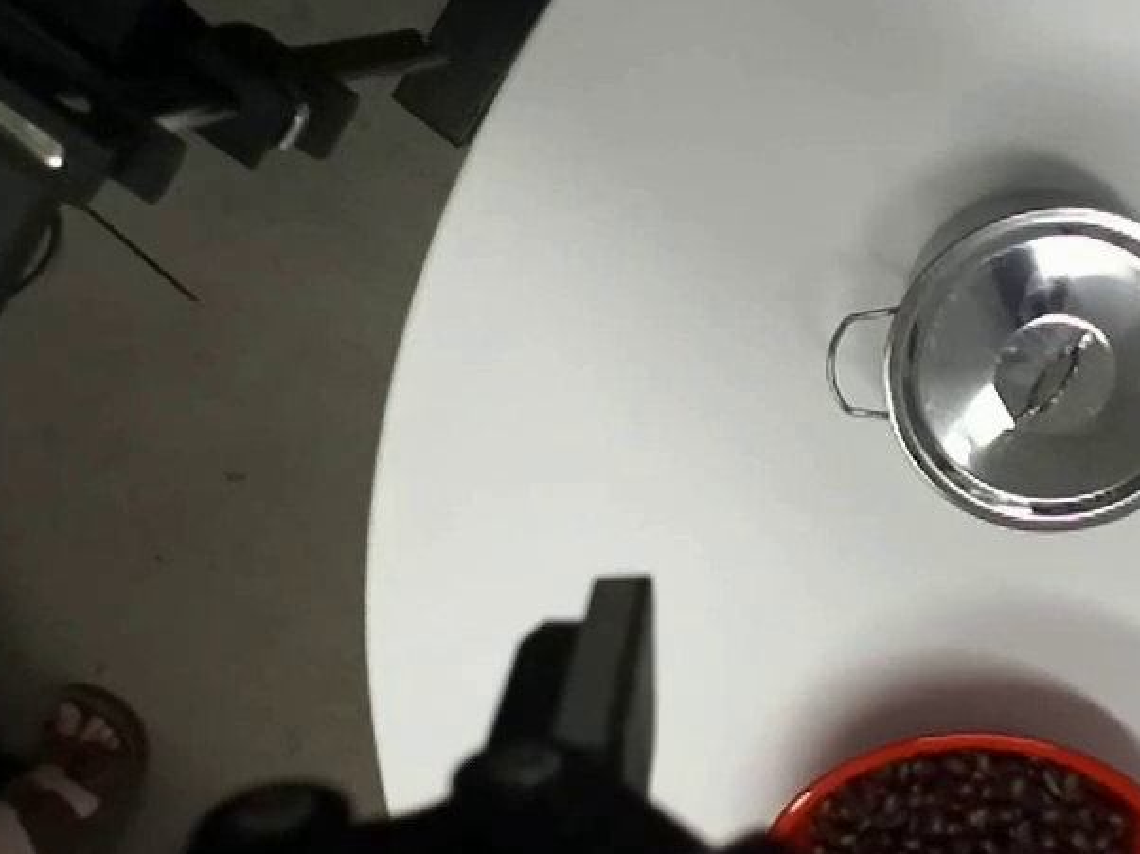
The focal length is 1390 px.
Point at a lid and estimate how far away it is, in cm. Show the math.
Location: (1055, 370)
Edge pixels: (1056, 207), (1056, 527)
Span in the image = 527 − 207 = 320 px
Actual span ≈ 9.5 cm
Distance from the camera = focal length × actual span ÷ span in the image = 1390 × 9.5 ÷ 320 = 41.3 cm
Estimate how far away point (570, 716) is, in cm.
12.6
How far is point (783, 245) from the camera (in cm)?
47.8
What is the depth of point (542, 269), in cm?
49.0
